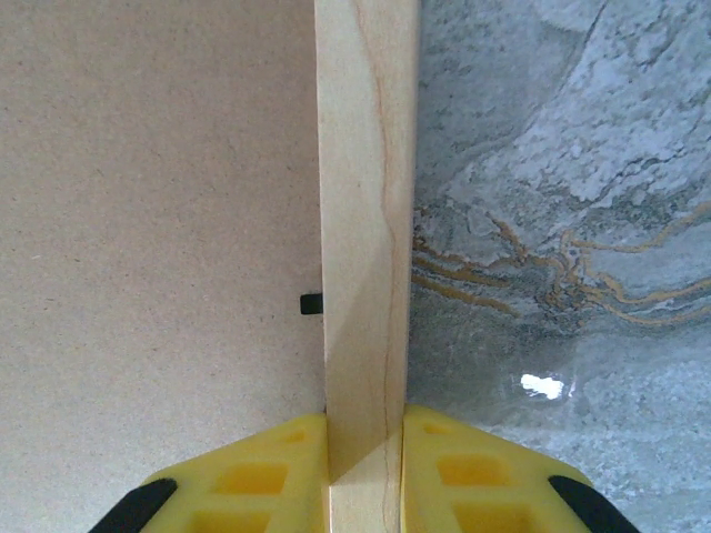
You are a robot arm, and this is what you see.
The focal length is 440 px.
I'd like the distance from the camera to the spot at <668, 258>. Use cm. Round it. 8 centimeters
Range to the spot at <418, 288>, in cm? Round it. 9 centimeters
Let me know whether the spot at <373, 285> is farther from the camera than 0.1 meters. Nope
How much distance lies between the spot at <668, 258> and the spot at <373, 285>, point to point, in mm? 55 millimeters
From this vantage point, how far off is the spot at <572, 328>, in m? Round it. 0.09 meters
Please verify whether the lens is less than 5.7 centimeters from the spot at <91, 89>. Nope
